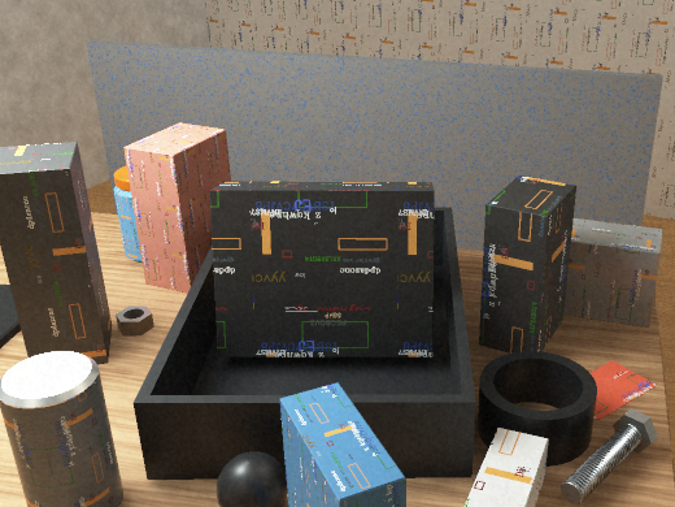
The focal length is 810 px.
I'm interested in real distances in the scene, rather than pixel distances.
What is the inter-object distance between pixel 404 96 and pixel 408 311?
0.64 m

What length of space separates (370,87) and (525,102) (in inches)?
9.97

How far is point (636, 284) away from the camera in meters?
0.82

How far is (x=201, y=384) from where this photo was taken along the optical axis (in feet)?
2.55

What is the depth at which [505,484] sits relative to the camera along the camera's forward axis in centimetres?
58.1

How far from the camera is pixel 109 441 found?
24.26 inches

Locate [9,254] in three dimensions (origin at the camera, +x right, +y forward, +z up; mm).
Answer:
(-288, 757, -1)

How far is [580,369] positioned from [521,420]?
8.9 centimetres

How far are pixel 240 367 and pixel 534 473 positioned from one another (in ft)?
1.06

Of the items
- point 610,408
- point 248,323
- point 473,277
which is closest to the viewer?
point 610,408

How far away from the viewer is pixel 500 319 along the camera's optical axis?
0.79 m

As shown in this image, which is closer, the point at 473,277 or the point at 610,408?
the point at 610,408

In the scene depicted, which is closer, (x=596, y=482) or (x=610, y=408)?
(x=596, y=482)

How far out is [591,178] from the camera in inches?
50.53

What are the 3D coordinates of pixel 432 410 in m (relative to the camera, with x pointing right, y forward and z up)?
(0.073, 0.618, -0.120)

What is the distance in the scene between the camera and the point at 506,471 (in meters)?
0.59

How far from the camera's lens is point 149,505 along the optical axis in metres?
0.64
